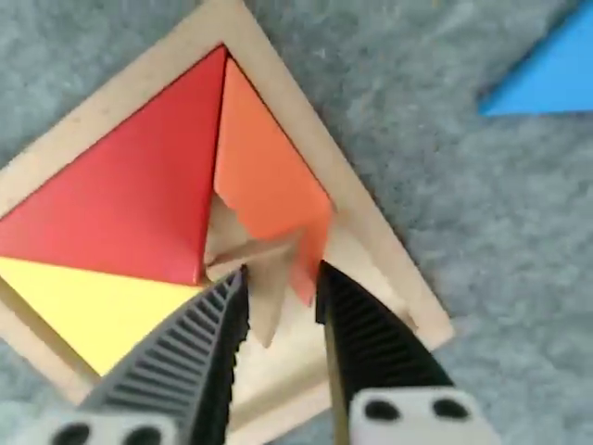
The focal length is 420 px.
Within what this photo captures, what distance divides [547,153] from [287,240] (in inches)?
3.22

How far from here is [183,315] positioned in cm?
10.1

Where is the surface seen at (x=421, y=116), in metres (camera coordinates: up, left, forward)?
(0.031, -0.036, 0.122)

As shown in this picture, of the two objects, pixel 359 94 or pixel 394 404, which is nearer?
pixel 394 404

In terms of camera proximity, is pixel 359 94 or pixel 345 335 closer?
pixel 345 335

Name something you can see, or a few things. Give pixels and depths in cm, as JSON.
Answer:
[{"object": "orange triangle", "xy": [264, 177], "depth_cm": 12.1}, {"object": "square wooden tray", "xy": [366, 227], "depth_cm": 12.7}, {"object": "yellow triangle", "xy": [94, 311], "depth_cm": 13.2}, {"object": "red triangle", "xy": [131, 198], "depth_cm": 12.0}]

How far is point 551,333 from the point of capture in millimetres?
146

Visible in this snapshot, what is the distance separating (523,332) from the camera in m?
0.14

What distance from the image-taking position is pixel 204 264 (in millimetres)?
132

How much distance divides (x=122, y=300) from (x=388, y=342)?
0.08 m

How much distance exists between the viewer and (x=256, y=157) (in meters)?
0.12

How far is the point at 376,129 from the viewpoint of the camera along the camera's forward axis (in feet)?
0.40

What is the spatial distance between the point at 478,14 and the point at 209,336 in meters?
0.11

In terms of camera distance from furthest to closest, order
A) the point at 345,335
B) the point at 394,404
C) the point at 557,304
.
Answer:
the point at 557,304 > the point at 345,335 > the point at 394,404

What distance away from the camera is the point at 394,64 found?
117 mm

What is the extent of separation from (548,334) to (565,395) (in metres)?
0.03

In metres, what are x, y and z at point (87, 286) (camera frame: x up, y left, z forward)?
(-0.019, 0.064, 0.129)

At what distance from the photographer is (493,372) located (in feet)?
0.49
